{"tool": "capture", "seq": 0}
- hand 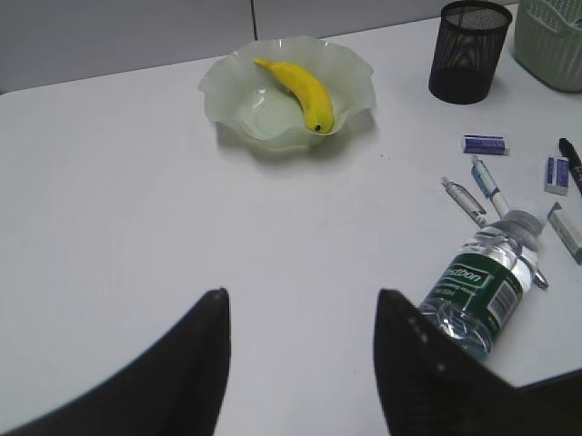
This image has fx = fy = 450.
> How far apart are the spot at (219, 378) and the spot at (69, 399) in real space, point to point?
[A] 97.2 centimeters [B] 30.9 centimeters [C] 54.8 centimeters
[B] 30.9 centimeters
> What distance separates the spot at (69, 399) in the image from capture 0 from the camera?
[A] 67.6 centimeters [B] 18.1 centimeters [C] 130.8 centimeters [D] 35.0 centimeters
[D] 35.0 centimeters
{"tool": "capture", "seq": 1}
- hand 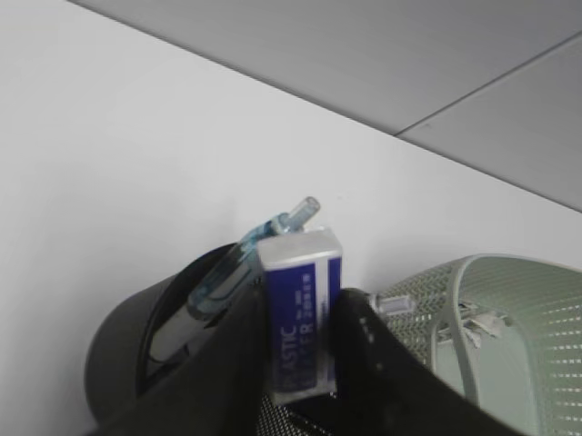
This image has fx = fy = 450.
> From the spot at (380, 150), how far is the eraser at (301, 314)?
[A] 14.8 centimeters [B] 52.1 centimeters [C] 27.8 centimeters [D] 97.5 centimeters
[C] 27.8 centimeters
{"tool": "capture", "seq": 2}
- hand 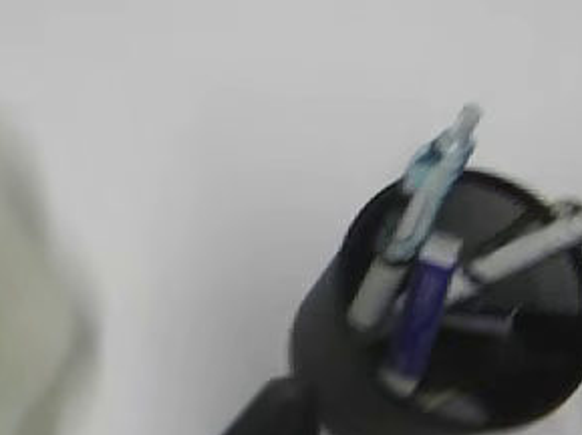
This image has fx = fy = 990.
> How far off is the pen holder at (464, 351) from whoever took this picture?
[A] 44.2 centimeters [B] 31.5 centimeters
[B] 31.5 centimeters
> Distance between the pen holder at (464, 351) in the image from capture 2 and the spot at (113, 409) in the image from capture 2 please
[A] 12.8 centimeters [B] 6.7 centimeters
[A] 12.8 centimeters
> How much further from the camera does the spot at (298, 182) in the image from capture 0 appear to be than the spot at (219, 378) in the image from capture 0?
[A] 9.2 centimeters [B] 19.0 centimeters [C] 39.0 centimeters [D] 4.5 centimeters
[C] 39.0 centimeters
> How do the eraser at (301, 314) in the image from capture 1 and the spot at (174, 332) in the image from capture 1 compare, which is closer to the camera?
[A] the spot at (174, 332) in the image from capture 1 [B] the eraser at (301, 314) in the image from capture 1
[B] the eraser at (301, 314) in the image from capture 1
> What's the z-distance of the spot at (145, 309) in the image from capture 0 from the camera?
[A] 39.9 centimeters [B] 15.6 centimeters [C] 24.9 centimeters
[A] 39.9 centimeters
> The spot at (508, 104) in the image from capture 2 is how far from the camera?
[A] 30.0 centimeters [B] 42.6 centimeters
[B] 42.6 centimeters
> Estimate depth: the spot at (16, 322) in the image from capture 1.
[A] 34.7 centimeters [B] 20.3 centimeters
[B] 20.3 centimeters
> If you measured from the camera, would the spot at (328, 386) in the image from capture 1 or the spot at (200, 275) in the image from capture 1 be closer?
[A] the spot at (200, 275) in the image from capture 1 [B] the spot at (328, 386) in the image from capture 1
[B] the spot at (328, 386) in the image from capture 1
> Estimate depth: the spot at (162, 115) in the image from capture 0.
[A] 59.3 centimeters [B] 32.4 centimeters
[A] 59.3 centimeters
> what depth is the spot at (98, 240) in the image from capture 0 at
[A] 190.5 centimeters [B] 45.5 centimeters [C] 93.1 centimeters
[B] 45.5 centimeters
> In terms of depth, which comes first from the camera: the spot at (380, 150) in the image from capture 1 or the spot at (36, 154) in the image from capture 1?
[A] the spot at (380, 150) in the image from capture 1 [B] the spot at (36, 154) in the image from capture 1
[B] the spot at (36, 154) in the image from capture 1
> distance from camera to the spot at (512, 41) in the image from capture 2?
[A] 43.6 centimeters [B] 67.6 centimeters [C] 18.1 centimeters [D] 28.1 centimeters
[A] 43.6 centimeters
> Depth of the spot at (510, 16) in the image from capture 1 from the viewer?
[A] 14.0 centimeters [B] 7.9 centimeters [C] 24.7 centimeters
[C] 24.7 centimeters
